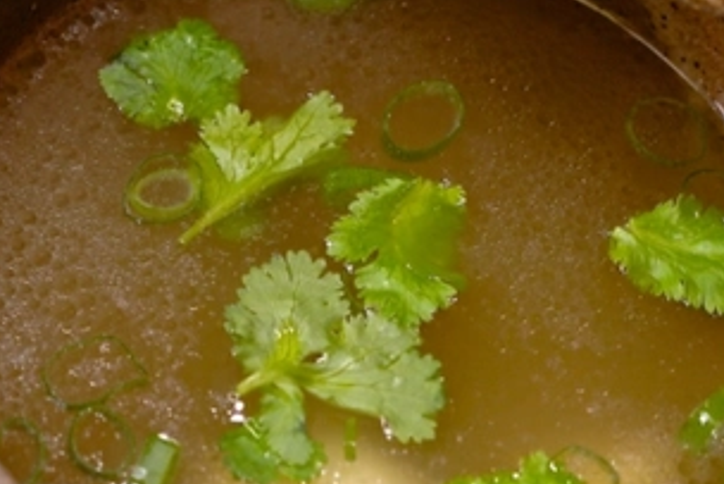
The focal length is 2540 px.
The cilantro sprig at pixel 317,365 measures 28 millimeters across.
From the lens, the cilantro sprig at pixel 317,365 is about 330 millimeters away.
